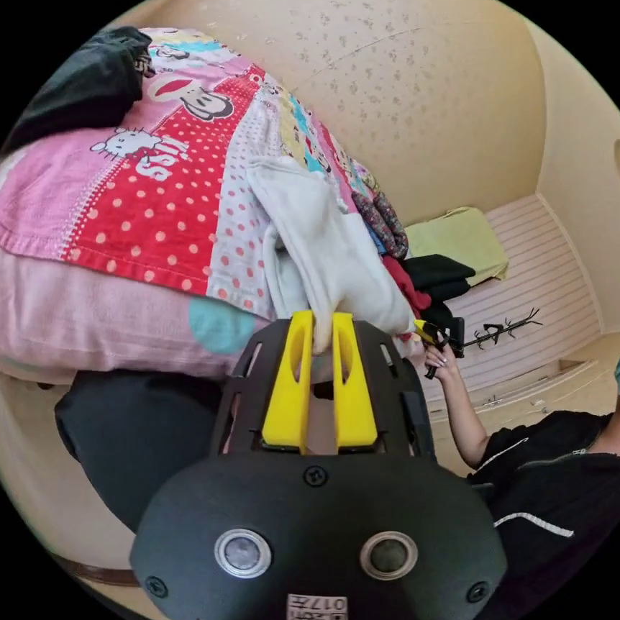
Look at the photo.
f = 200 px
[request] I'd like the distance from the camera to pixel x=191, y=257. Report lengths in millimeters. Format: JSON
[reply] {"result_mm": 147}
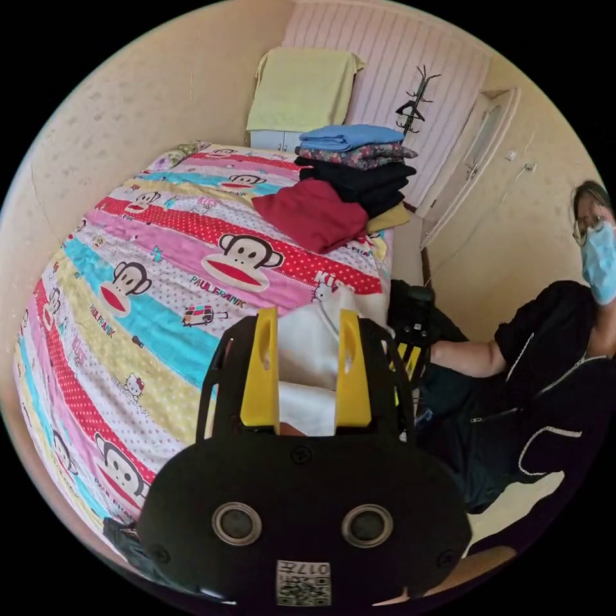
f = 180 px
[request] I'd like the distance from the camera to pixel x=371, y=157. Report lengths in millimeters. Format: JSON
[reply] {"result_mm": 394}
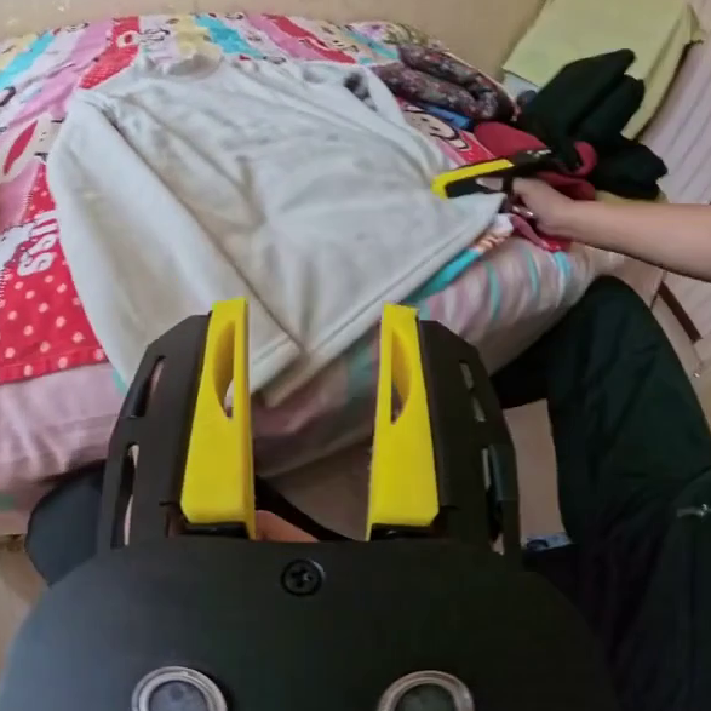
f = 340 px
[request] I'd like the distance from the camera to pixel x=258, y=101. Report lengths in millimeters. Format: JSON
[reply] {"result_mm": 446}
